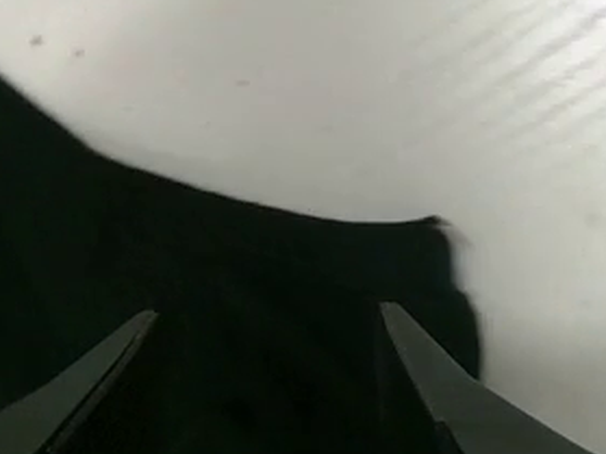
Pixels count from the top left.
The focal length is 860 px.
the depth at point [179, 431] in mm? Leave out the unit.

212

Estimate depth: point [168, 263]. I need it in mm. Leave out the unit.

213

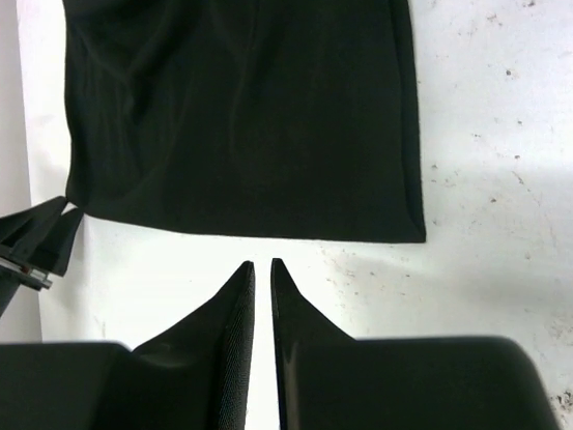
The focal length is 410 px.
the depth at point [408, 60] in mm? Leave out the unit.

174

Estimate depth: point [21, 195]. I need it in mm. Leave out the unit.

690

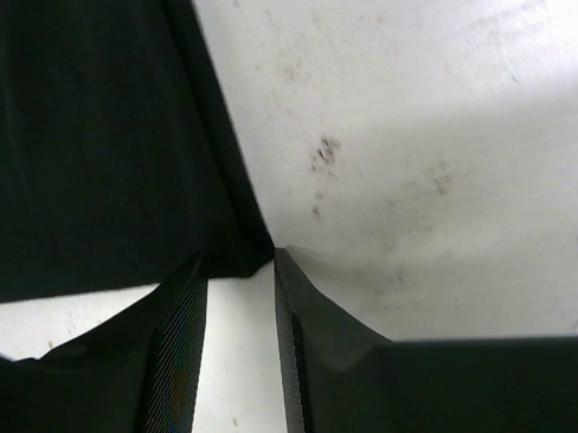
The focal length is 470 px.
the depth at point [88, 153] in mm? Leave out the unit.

177

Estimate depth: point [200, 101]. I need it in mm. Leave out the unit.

149

